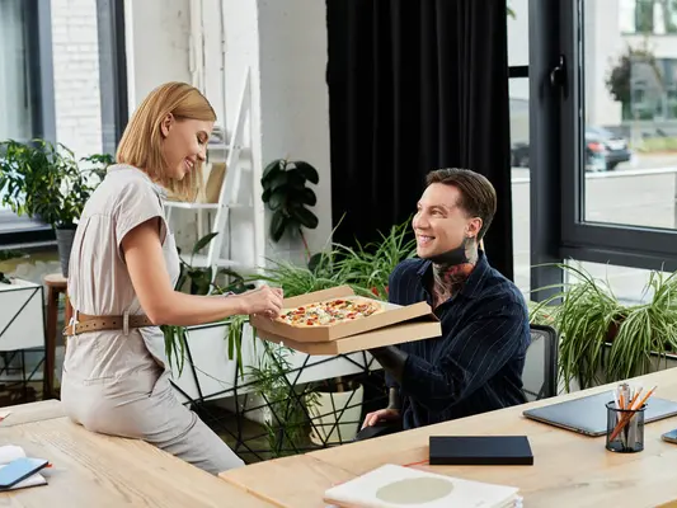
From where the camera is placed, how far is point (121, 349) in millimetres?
2507

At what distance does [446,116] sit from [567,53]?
22.4 inches

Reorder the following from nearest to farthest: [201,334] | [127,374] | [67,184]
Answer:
[127,374] < [201,334] < [67,184]

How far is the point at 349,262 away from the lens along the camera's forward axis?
4551mm

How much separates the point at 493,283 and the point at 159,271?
95 cm

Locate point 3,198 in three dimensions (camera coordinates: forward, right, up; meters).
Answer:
(5.39, -1.63, 0.27)

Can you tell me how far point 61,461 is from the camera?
90.7 inches

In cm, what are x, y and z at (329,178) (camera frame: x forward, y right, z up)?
(566, -5, 39)

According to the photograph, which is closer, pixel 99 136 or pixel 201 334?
pixel 201 334

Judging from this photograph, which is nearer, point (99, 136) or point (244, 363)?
point (244, 363)

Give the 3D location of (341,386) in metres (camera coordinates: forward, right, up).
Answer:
(4.68, 0.01, -0.56)

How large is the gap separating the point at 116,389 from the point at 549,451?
973 millimetres

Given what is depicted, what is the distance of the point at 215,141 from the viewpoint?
18.4ft

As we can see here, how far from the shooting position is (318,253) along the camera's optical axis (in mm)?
5501

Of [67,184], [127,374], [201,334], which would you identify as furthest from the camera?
[67,184]

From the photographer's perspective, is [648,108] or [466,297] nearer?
[466,297]

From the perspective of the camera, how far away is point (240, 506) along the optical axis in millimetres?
1971

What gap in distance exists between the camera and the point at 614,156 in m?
4.43

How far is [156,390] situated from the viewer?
255 centimetres

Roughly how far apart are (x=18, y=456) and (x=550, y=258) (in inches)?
112

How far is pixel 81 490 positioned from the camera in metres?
2.10

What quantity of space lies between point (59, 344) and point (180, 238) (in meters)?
0.84

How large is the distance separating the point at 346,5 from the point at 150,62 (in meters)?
1.12
